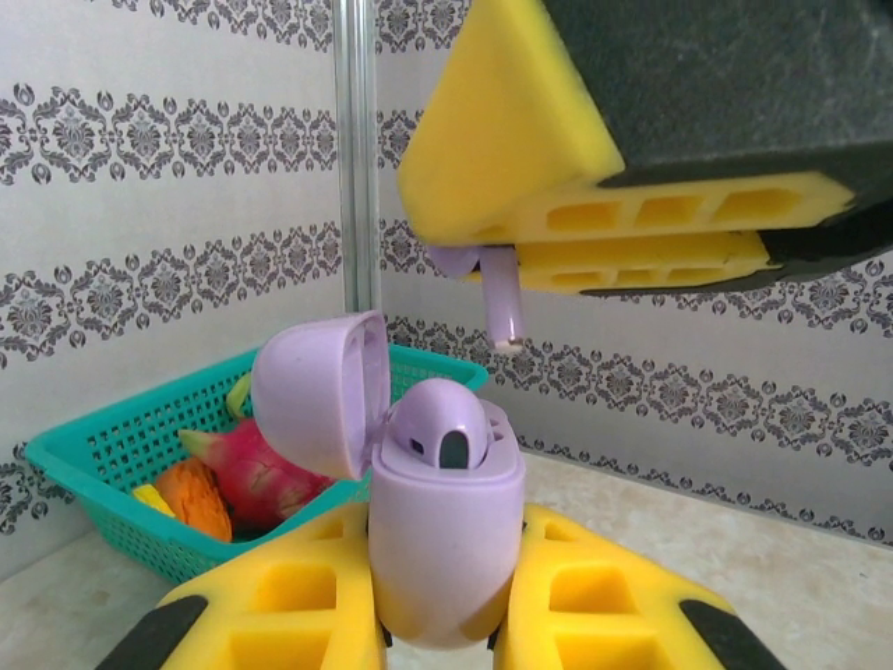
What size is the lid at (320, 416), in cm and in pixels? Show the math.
True size ≈ 2.0 cm
Endpoints: (320, 321), (320, 473)
Size in the image = 473 - 321 = 152 px
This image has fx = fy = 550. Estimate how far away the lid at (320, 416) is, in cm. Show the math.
Distance = focal length · true size / size in the image = 550 · 2.0 / 152 = 7.2 cm
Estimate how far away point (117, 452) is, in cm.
48.6
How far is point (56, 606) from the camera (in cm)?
41.0
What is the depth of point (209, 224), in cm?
55.6
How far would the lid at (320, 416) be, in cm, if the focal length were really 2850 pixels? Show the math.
Distance = focal length · true size / size in the image = 2850 · 2.0 / 152 = 37.5 cm
